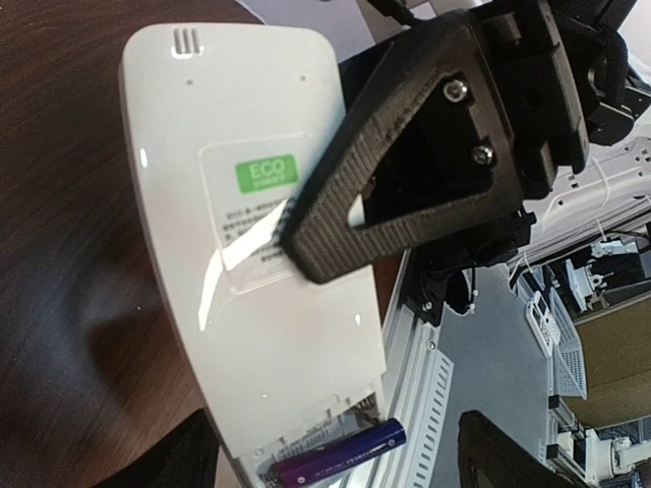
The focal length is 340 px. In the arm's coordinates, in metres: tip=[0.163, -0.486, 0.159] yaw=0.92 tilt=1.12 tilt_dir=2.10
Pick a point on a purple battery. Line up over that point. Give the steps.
Purple battery: pixel (336, 456)
Spot straight below the gripper: (337, 431)
Error right in the picture ≈ 0.000 m
Error up in the picture ≈ -0.008 m
Picture right, in the arm's axes = (cos(yaw), sin(yaw)) = (cos(0.92), sin(0.92)) = (0.606, 0.796)
Picture up, in the arm's axes = (-sin(yaw), cos(yaw)) = (-0.796, 0.606)
Move = error right · picture right + error up · picture up = 0.000 · (0.606, 0.796) + (-0.008) · (-0.796, 0.606) = (0.006, -0.005) m
New position = tip + move = (0.163, -0.486) + (0.006, -0.005) = (0.169, -0.491) m
Length of the move = √(0.006² + (-0.005)²) = 0.008 m
Lined up before moving (within 0.02 m)? 0.008 < 0.02, so yes
